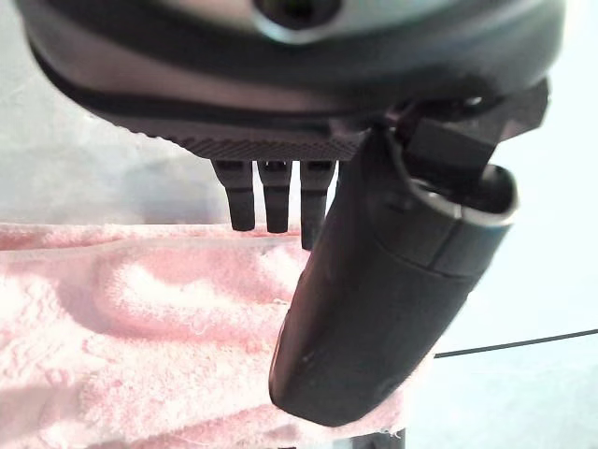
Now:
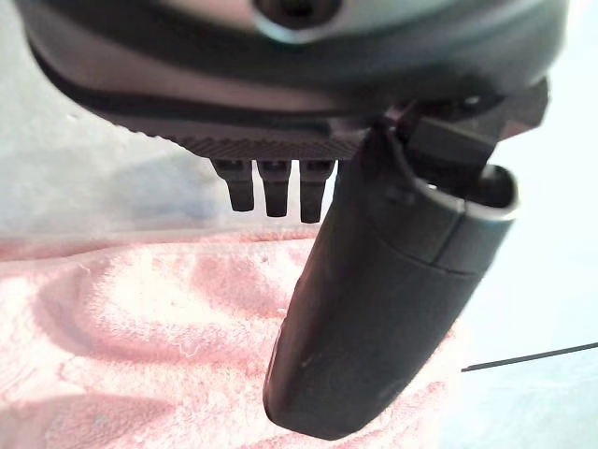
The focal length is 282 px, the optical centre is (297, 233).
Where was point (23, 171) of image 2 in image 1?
[42, 165]
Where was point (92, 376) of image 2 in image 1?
[112, 350]
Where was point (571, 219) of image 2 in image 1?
[561, 226]
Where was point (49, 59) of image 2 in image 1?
on the gripper
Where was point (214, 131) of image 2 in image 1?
on the gripper
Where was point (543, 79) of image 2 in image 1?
on the gripper
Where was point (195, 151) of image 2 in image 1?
on the gripper
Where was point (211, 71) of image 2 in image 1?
on the gripper
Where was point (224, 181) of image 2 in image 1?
on the gripper
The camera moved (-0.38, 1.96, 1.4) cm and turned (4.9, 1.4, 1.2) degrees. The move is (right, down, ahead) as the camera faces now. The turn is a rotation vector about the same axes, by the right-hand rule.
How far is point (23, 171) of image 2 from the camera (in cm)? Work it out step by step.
In image 1: (42, 165)
Lens distortion: small
Corrected for the turn = (42, 165) rotated by (-4.9, -1.4, -1.2) degrees = (32, 194)
Shift in y = 194 - 171 = 23 px
Pixels from centre = 194 - 233 = -39 px
Depth = (focal length * move down - pixels from centre * move ahead) / shift = (282 * 1.96 - (-39) * 1.4) / 23 = (552.72 - (-54.6)) / 23 = 607.32 / 23 = 26.4 cm
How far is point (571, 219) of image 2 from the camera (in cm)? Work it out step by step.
In image 1: (561, 226)
Lens distortion: small
Corrected for the turn = (561, 226) rotated by (-4.9, -1.4, -1.2) degrees = (549, 245)
Shift in y = 245 - 219 = 26 px
Pixels from centre = 245 - 233 = 12 px
Depth = (focal length * move down - pixels from centre * move ahead) / shift = (282 * 1.96 - 12 * 1.4) / 26 = (552.72 - 16.8) / 26 = 535.92 / 26 = 20.6 cm
